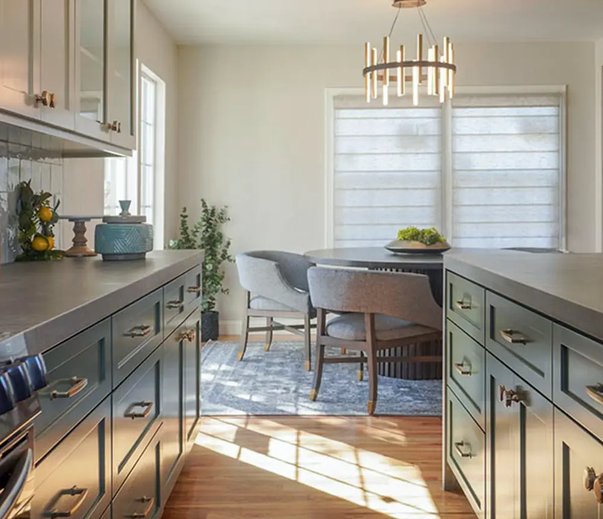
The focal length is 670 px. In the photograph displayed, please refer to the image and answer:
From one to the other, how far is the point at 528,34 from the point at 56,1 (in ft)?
14.5

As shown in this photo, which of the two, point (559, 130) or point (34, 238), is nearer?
point (34, 238)

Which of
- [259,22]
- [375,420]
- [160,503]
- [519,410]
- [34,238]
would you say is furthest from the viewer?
[259,22]

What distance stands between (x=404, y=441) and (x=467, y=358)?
1.09 m

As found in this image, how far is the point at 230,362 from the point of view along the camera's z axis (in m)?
4.64

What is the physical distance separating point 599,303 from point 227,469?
1.93 metres

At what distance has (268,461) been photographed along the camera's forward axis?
9.09 feet

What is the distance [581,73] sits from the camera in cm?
571

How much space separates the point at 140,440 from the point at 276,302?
2836 millimetres

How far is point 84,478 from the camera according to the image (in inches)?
49.9

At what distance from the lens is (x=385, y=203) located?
229 inches

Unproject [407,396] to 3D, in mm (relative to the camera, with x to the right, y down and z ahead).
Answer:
(604, 775, 3805)

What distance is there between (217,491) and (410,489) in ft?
2.32

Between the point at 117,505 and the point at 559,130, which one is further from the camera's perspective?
the point at 559,130

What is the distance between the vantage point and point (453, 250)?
14.8 feet

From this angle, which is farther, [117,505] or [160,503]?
[160,503]

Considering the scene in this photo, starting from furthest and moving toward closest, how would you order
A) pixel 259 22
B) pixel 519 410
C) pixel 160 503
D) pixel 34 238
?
pixel 259 22 → pixel 34 238 → pixel 160 503 → pixel 519 410

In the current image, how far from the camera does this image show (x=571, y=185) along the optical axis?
18.9ft

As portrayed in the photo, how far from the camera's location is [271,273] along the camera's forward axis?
173 inches

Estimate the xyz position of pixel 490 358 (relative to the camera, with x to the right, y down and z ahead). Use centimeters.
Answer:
(50, 26, 177)

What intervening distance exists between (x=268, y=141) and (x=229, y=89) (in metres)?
0.56

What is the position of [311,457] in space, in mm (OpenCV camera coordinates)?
(42, 831, 2820)

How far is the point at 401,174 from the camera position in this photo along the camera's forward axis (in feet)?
19.0
